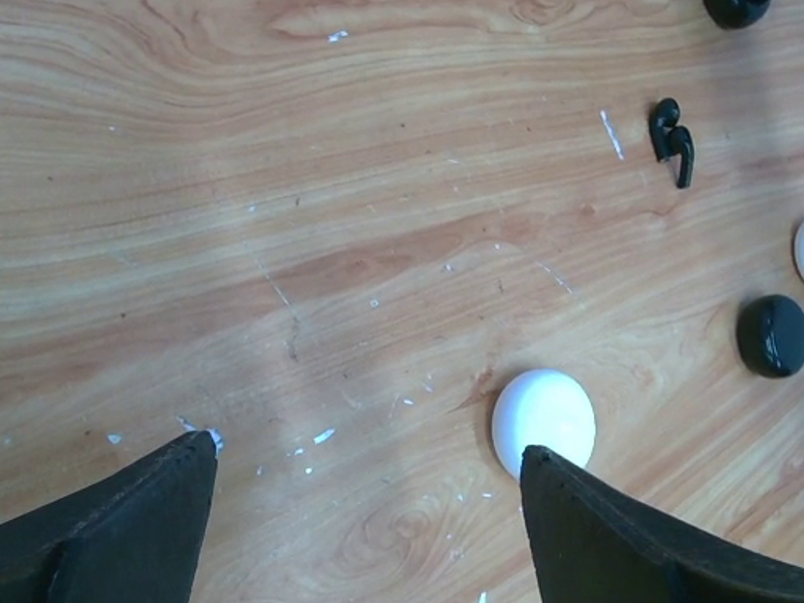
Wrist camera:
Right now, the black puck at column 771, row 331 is 11.9 inches from the gripper tips.
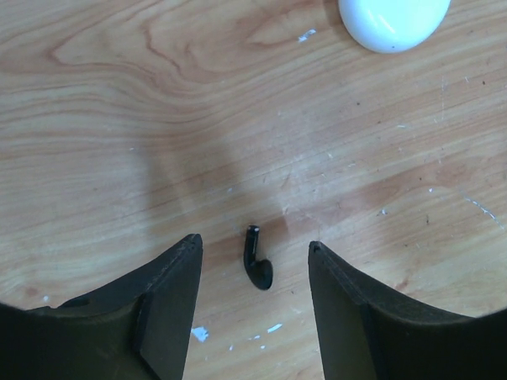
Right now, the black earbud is 0.9 inches from the gripper tips.
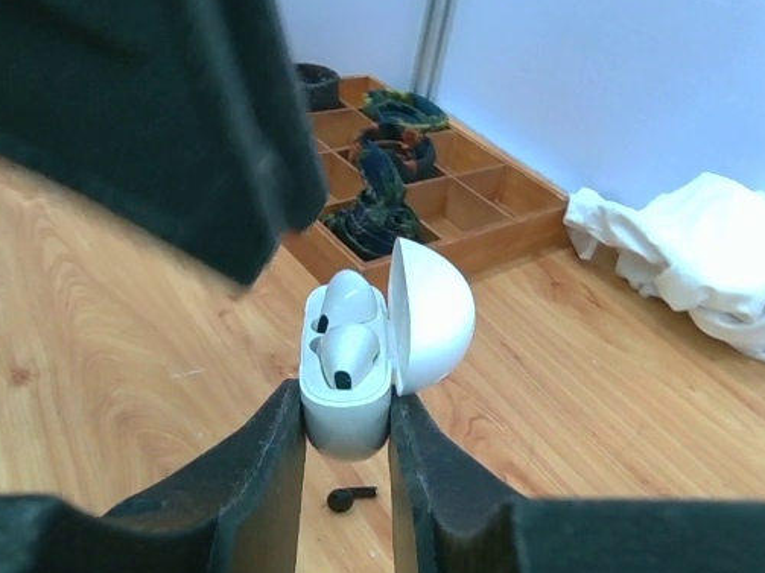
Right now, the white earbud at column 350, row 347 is 0.9 inches from the gripper tips.
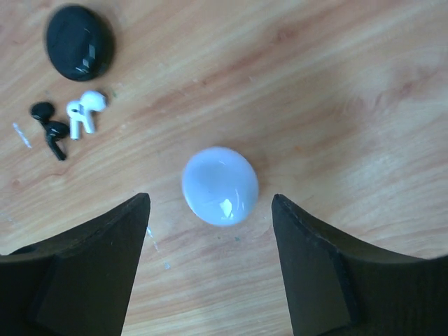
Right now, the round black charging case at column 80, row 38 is 5.4 inches from the gripper tips.
